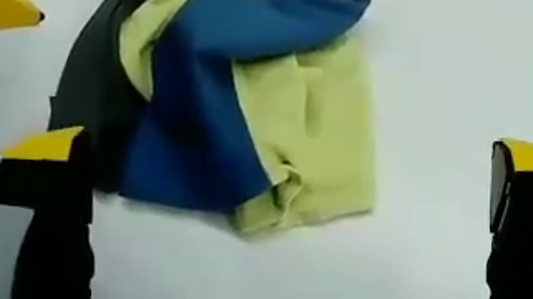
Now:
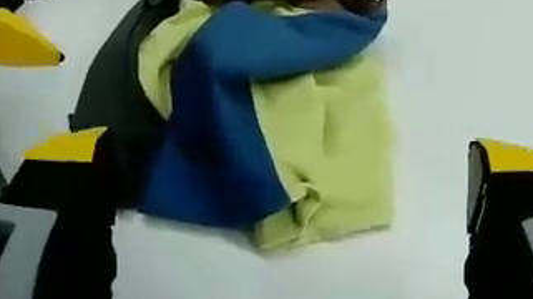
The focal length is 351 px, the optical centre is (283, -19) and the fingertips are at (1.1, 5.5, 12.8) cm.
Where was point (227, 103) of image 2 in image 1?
[208, 84]
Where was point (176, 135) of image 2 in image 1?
[156, 116]
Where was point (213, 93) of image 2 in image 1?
[194, 74]
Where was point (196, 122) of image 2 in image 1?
[177, 103]
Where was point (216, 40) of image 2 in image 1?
[198, 20]
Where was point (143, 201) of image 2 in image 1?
[123, 185]
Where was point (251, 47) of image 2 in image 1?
[233, 27]
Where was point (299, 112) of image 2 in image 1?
[281, 93]
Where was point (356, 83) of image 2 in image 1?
[338, 65]
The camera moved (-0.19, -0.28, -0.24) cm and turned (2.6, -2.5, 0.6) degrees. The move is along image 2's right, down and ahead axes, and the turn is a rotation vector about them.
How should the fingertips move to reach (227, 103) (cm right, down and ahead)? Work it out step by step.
Match in image 1: (208, 84)
Lens distortion: small
With the camera's turn undone = (208, 84) rotated by (-2.6, 2.5, -0.6) degrees = (224, 101)
Parallax in x = 224 - 227 = -3 px, too small to triangulate
Depth ~ 17.2 cm
Right of the camera ~ -2.9 cm
Down from the camera ~ 6.3 cm
Offset = (right, down, depth) - fingertips = (-2.9, 6.3, 17.2) - (1.1, 5.5, 12.8) = (-4.0, 0.8, 4.4) cm
Between the fingers? no
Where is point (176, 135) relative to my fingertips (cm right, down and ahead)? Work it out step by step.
Match in image 1: (156, 116)
Lens distortion: too large to triangulate
Depth ~ 19.6 cm
Right of the camera ~ -6.6 cm
Down from the camera ~ 9.6 cm
Offset = (right, down, depth) - fingertips = (-6.6, 9.6, 19.6) - (1.1, 5.5, 12.8) = (-7.7, 4.1, 6.8) cm
Between the fingers? no
